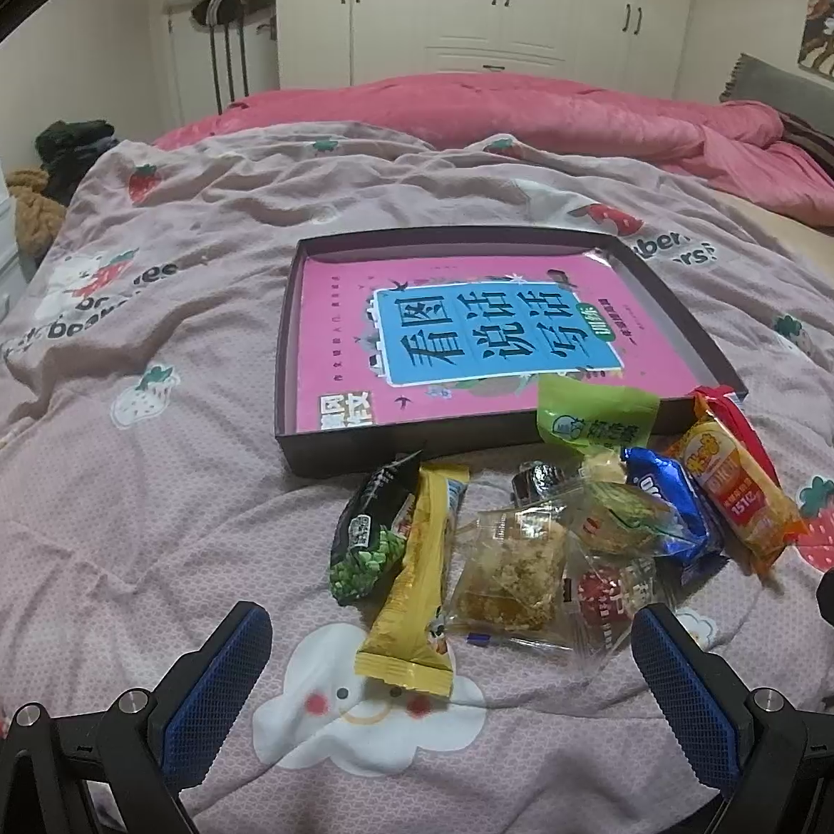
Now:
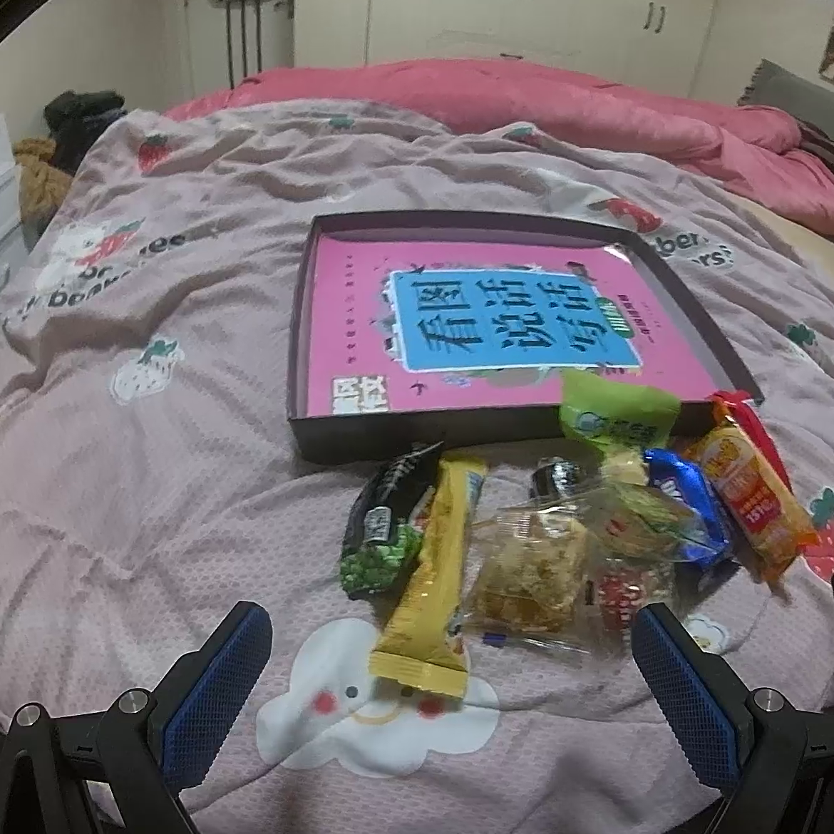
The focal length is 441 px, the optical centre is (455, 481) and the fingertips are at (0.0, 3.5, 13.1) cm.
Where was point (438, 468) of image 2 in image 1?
[418, 476]
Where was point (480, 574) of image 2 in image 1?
[462, 577]
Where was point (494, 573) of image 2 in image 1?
[475, 575]
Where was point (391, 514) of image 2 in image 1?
[371, 521]
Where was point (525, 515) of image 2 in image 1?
[502, 517]
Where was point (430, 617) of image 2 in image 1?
[412, 618]
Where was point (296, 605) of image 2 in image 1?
[289, 612]
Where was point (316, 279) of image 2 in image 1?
[302, 301]
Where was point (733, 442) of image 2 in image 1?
[713, 436]
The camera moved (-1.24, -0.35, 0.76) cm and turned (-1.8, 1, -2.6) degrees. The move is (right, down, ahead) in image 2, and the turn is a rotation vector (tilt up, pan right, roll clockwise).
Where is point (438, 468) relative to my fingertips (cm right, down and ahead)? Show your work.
Match in image 1: (418, 476)
Lens distortion: small
With the camera's turn undone = (418, 476) rotated by (1.8, -1, 2.6) degrees = (411, 460)
Shift in x = 411 - 438 = -27 px
Pixels from centre = 411 - 455 = -44 px
Depth = (focal length * move right - pixels from centre * move ahead) / shift = (441 * (-1.24) - (-44) * 0.76) / (-27) = (-546.84 - (-33.44)) / (-27) = -513.4 / (-27) = 19.0 cm
Right of the camera = (x - centre x) * depth / focal length = (438 - 455) * 19.0 / 441 = -0.7 cm
Down from the camera = (y - centre y) * depth / focal length = (468 - 481) * 19.0 / 441 = -0.6 cm
From the fingertips = (right, down, depth) - fingertips = (-0.7, -0.6, 19.0) - (0.0, 3.5, 13.1) = (-0.7, -4.1, 5.9) cm
Between the fingers? no
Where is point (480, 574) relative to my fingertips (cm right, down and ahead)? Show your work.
Match in image 1: (462, 577)
Lens distortion: small
With the camera's turn undone = (462, 577) rotated by (1.8, -1, 2.6) degrees = (450, 563)
Shift in x = 450 - 480 = -30 px
Pixels from centre = 450 - 455 = -5 px
Depth = (focal length * move right - pixels from centre * move ahead) / shift = (441 * (-1.24) - (-5) * 0.76) / (-30) = (-546.84 - (-3.8)) / (-30) = -543.04 / (-30) = 18.1 cm
Right of the camera = (x - centre x) * depth / focal length = (480 - 455) * 18.1 / 441 = 1.0 cm
Down from the camera = (y - centre y) * depth / focal length = (574 - 481) * 18.1 / 441 = 3.8 cm
From the fingertips = (right, down, depth) - fingertips = (1.0, 3.8, 18.1) - (0.0, 3.5, 13.1) = (1.0, 0.3, 5.0) cm
Between the fingers? no
